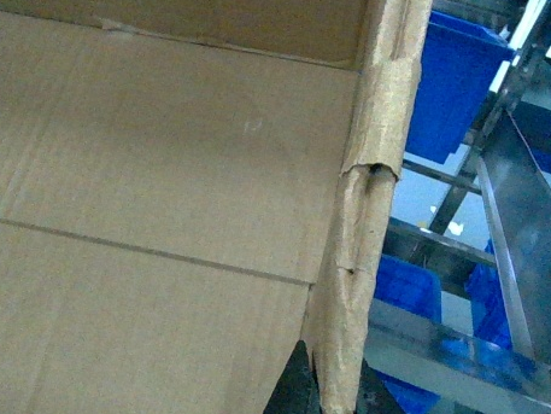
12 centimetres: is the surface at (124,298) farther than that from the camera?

yes

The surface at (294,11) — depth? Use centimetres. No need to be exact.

28 centimetres

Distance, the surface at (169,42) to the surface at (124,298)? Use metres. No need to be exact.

0.17 metres

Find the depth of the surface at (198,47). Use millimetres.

328 millimetres

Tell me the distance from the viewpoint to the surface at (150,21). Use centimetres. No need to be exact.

32 centimetres

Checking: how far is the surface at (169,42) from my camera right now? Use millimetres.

331 millimetres

